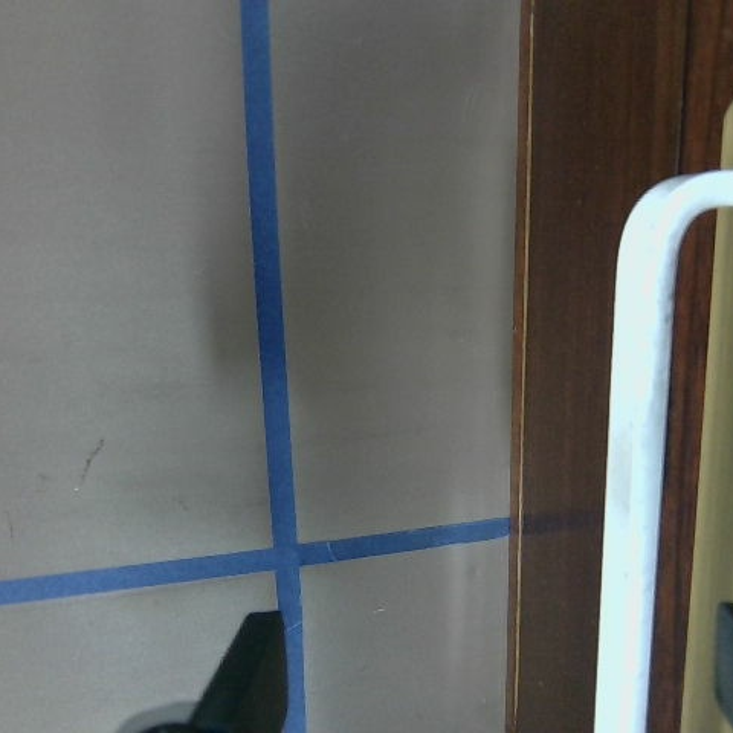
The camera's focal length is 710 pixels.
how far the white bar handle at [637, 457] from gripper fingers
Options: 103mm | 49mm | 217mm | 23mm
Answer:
49mm
